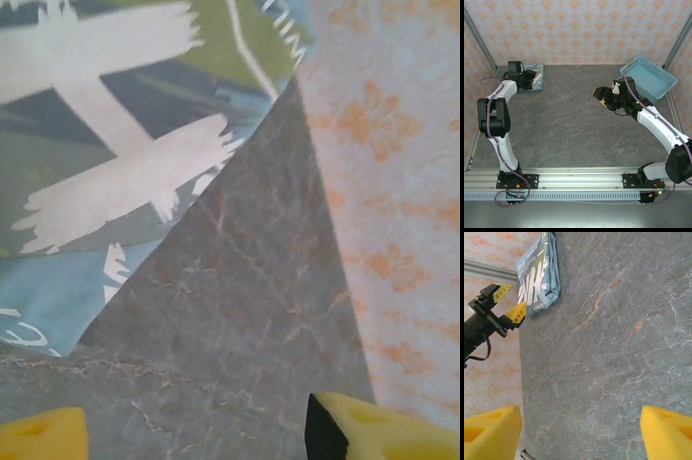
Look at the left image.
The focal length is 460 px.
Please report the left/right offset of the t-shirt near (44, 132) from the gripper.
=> 4.5 cm to the left
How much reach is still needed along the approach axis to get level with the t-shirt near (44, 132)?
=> 6.5 cm
